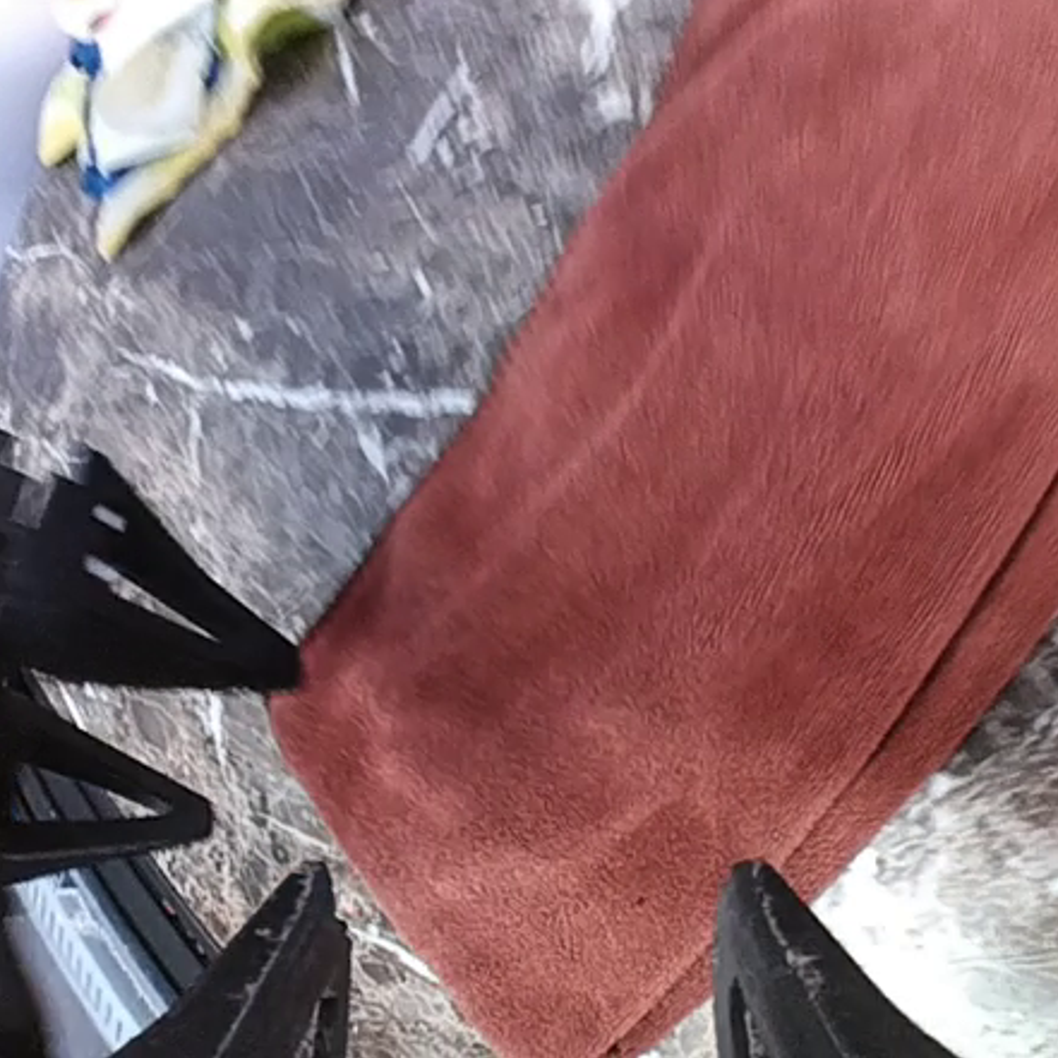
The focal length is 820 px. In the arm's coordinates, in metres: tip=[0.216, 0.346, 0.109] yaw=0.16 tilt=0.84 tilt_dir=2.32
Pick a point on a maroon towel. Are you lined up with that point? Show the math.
Maroon towel: at (872, 341)
Where the gripper would land, going straight down: (747, 797)
Gap right in the image ≈ 0.036 m
Gap up in the image ≈ 0.096 m
Image right, in the arm's axes = (cos(yaw), sin(yaw)) = (cos(0.16), sin(0.16)) = (0.987, 0.159)
Image up, in the arm's axes = (-sin(yaw), cos(yaw)) = (-0.159, 0.987)
Move = gap right × image right + gap up × image up = 0.036 × (0.987, 0.159) + 0.096 × (-0.159, 0.987) = (0.020, 0.100) m
Target = tip + move = (0.216, 0.346) + (0.020, 0.100) = (0.236, 0.446) m
Length of the move = √(0.020² + 0.100²) = 0.102 m
Lined up (within 0.02 m)? 0.102 ≥ 0.02, so no
